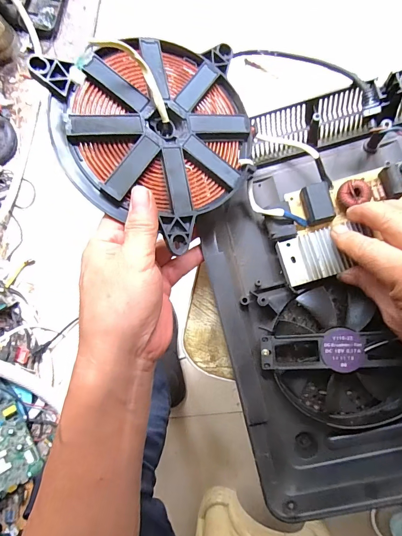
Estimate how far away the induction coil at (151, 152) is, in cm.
27.6
